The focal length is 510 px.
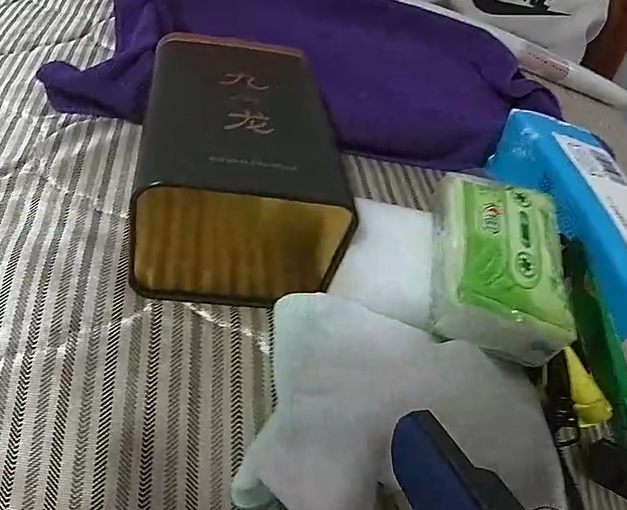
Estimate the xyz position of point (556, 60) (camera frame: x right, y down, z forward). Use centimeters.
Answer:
(30.7, -22.9, 53.0)

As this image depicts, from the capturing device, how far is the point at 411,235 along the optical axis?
0.698 feet

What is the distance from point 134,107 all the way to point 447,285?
0.625 feet

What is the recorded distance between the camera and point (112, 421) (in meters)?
0.161

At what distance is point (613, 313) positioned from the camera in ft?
0.738

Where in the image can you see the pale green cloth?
(329, 425)

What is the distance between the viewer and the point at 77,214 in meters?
0.215

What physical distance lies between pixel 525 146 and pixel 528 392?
167 millimetres

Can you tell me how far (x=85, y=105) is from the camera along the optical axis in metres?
0.259

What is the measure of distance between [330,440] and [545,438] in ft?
0.357

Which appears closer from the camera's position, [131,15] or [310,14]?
[131,15]

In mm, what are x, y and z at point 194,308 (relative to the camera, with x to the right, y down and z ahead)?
(-48, 22, 200)

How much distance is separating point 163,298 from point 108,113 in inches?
5.16

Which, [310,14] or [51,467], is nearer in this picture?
[51,467]

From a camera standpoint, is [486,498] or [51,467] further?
[51,467]

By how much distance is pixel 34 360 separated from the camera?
16.4cm

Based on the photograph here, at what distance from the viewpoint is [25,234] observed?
199mm

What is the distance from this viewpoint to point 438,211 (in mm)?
206
